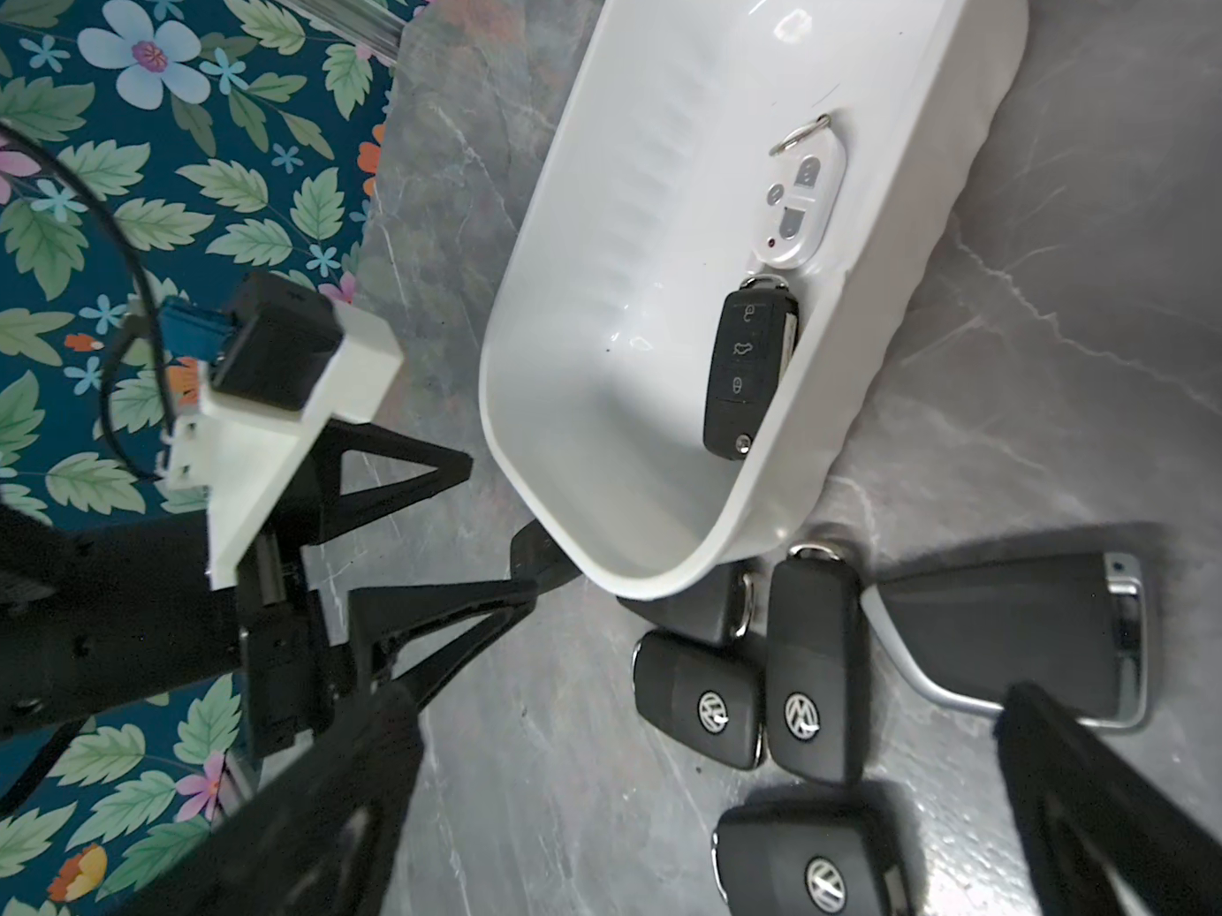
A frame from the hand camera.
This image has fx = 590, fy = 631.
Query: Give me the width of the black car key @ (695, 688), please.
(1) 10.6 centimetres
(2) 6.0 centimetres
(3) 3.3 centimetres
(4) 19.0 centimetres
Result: (3) 3.3 centimetres
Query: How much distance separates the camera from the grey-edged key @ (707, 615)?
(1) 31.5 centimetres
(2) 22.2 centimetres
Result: (2) 22.2 centimetres
